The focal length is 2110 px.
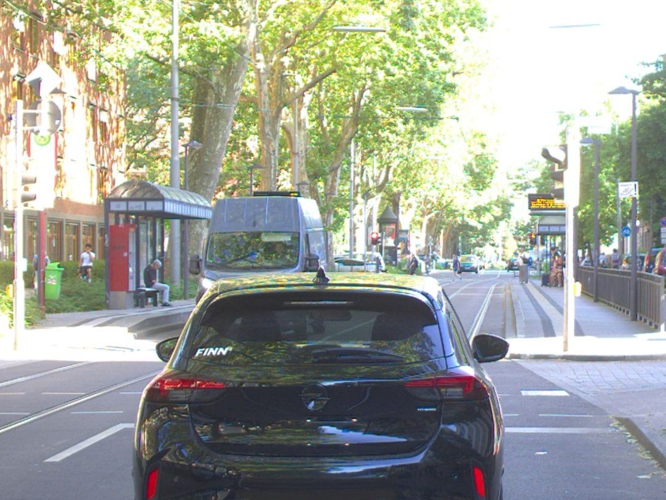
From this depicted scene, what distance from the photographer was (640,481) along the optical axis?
47.6 feet

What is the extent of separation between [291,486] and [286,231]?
103 feet

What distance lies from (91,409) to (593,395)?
5.78 meters

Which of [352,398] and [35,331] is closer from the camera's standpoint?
[352,398]

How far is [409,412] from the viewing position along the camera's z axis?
904 centimetres

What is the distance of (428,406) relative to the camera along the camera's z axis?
9.06m

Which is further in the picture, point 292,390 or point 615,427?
point 615,427

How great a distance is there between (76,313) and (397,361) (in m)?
36.0

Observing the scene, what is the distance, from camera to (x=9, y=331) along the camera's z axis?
34236mm

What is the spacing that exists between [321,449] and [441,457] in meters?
0.52

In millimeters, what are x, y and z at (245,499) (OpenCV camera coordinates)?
(-372, 1052, 8952)

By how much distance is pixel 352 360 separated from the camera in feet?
29.9

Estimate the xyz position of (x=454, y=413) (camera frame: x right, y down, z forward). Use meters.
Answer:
(0.53, 0.70, 9.10)

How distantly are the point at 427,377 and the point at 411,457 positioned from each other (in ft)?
1.14

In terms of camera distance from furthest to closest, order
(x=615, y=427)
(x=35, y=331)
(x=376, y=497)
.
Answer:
(x=35, y=331) > (x=615, y=427) > (x=376, y=497)

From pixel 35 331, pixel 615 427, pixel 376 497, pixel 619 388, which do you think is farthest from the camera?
pixel 35 331

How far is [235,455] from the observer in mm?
9093

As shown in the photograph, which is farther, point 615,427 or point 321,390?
point 615,427

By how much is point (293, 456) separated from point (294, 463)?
0.11ft

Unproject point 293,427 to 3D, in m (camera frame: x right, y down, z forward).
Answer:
(-0.17, 0.75, 9.04)

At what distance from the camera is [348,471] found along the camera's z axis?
29.5ft

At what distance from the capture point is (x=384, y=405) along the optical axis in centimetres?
906

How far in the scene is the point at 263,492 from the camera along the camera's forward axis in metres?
8.98
